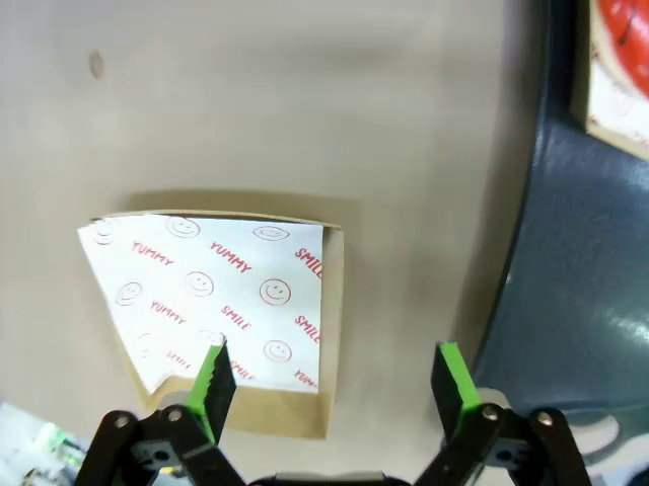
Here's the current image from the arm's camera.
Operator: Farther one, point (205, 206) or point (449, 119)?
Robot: Point (205, 206).
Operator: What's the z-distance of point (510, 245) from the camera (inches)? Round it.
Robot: About 7 inches.
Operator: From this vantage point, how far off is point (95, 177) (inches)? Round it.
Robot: About 7 inches.
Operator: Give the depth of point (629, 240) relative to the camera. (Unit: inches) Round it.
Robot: About 7 inches.
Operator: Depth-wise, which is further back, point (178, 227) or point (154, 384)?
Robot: Point (154, 384).
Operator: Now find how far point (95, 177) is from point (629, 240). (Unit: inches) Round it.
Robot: About 13 inches.
